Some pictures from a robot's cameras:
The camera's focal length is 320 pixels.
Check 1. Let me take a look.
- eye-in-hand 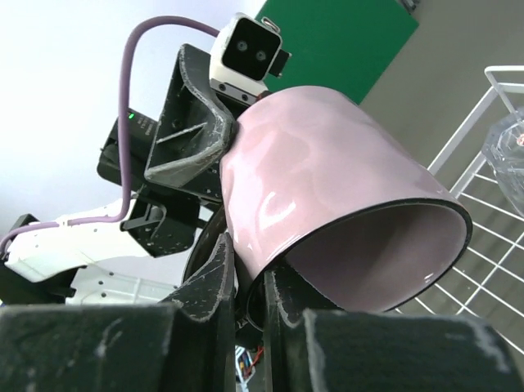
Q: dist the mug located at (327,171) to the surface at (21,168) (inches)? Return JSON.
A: {"value_in": 30.7}
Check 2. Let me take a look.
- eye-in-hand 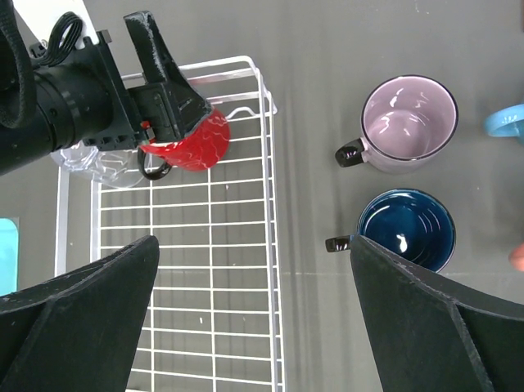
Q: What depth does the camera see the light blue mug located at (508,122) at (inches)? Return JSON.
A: {"value_in": 11.6}
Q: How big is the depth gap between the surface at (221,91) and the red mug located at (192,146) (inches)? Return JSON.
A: {"value_in": 4.9}
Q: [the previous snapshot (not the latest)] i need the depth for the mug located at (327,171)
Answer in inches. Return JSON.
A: {"value_in": 4.4}
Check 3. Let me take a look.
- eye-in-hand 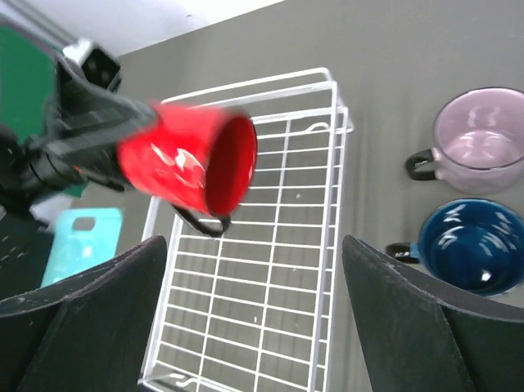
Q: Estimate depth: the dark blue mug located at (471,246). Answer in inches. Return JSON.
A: {"value_in": 13.7}
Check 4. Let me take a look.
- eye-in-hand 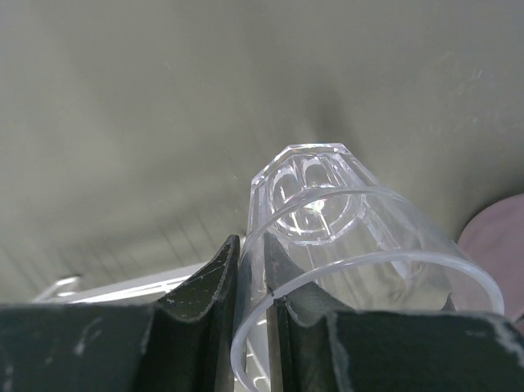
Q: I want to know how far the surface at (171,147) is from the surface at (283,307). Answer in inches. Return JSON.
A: {"value_in": 7.3}
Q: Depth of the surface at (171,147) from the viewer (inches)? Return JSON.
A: {"value_in": 9.2}
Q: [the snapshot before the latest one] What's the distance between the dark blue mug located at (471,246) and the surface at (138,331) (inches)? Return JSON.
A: {"value_in": 14.1}
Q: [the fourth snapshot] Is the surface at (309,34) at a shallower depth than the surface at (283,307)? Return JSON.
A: {"value": false}
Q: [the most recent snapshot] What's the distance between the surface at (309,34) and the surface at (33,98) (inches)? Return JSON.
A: {"value_in": 8.4}
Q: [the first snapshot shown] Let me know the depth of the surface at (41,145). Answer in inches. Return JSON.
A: {"value_in": 26.3}
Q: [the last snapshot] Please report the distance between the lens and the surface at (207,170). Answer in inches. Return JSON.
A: {"value_in": 9.2}
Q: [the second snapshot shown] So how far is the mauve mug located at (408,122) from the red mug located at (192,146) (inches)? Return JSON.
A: {"value_in": 10.5}
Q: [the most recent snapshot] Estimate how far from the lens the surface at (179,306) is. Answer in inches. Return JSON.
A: {"value_in": 2.8}
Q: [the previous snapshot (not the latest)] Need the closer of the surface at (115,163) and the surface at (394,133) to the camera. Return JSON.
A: {"value": "surface at (115,163)"}
